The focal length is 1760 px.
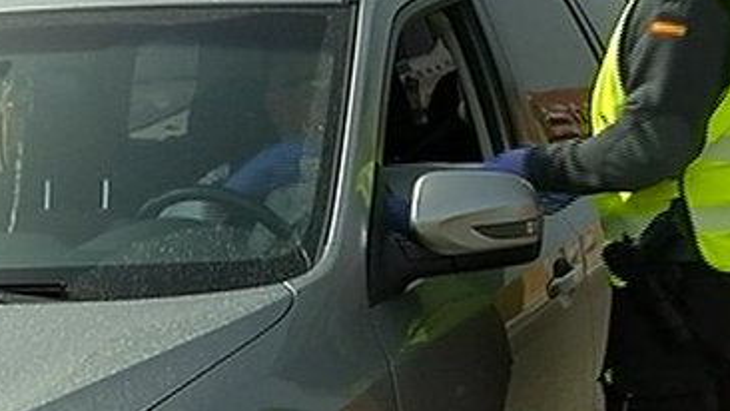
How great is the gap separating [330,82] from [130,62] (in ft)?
1.48

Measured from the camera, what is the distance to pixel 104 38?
3.69 metres

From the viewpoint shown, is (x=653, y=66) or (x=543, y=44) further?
(x=543, y=44)

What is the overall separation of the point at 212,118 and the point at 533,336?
2.68 feet

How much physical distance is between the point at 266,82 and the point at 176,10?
0.33 m

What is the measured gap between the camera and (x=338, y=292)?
3045 mm

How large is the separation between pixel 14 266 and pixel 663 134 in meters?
1.23

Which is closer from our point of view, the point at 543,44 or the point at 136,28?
the point at 136,28

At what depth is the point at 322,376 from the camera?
2868 mm

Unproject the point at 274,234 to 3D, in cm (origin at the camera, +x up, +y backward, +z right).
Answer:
(-5, -323, -17)

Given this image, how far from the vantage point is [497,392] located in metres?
3.49

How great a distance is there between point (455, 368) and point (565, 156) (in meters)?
0.47

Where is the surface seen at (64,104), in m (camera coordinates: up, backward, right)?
(0.21, -3.62, -0.61)

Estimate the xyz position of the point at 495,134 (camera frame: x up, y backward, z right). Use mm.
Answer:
(161, -4004, 297)

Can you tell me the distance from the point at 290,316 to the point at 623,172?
0.77m

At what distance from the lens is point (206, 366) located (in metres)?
2.71

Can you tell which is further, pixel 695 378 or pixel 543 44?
pixel 543 44

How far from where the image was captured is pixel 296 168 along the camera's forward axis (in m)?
3.34

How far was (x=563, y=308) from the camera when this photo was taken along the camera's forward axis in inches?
153

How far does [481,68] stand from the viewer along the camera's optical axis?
159 inches

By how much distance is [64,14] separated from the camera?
3.77m
